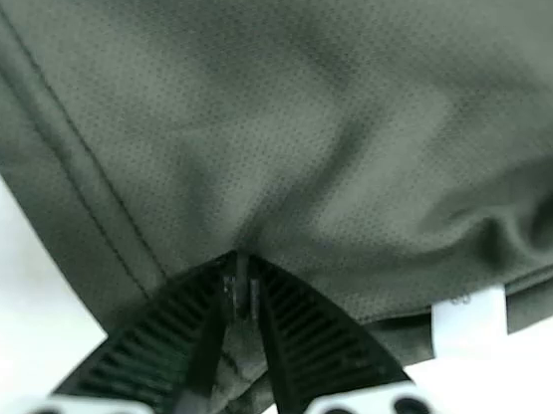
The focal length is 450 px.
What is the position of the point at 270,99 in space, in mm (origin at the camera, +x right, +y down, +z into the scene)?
(-1, -25, 103)

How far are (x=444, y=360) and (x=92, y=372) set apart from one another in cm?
10.6

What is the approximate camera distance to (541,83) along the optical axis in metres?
0.106

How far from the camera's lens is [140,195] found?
0.360 ft

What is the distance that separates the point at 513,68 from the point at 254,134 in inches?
2.39

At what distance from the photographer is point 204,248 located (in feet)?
0.394

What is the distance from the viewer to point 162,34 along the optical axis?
0.097 metres

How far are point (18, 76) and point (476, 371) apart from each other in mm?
154

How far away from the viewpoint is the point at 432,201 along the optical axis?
119 mm

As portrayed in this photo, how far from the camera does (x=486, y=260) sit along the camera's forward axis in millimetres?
128

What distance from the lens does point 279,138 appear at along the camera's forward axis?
0.346 ft

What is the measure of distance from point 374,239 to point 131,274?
0.215ft

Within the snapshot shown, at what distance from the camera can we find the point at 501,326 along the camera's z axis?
0.133 m

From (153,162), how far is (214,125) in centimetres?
1.7

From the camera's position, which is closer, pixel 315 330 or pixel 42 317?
pixel 315 330

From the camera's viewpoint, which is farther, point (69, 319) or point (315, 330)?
point (69, 319)

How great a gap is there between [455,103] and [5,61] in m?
0.103

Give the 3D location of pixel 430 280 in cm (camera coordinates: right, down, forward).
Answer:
(4.3, 2.1, 12.8)

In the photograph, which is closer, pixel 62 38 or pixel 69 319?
pixel 62 38

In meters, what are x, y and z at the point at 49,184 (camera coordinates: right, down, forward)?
(-0.055, -0.005, 0.109)

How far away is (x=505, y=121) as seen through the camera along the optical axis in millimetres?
112
